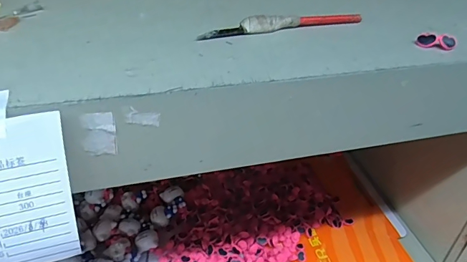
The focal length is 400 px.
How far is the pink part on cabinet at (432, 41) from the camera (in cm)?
26.1
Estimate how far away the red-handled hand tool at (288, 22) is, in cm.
27.2
